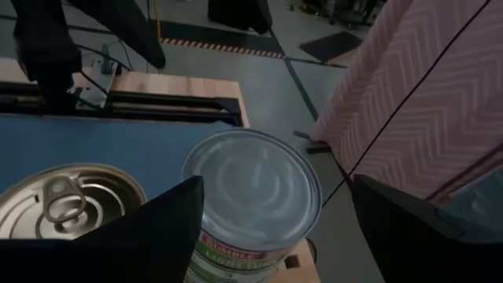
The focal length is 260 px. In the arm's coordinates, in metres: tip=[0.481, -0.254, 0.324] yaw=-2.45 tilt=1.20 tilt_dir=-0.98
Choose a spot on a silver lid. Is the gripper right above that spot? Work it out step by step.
Silver lid: at (262, 192)
Where the gripper would land: (258, 224)
Gap right in the image ≈ 0.002 m
Gap up in the image ≈ 0.019 m
Image right, in the arm's axes = (cos(yaw), sin(yaw)) = (cos(-2.45), sin(-2.45)) = (-0.770, -0.638)
Image up, in the arm's axes = (-sin(yaw), cos(yaw)) = (0.638, -0.770)
Move = gap right * image right + gap up * image up = 0.002 * (-0.770, -0.638) + 0.019 * (0.638, -0.770) = (0.011, -0.016) m
Target = tip + move = (0.481, -0.254) + (0.011, -0.016) = (0.492, -0.270) m
Length of the move = sqrt(0.011^2 + (-0.016)^2) = 0.019 m
Lined up (within 0.02 m)? 0.019 < 0.02, so yes
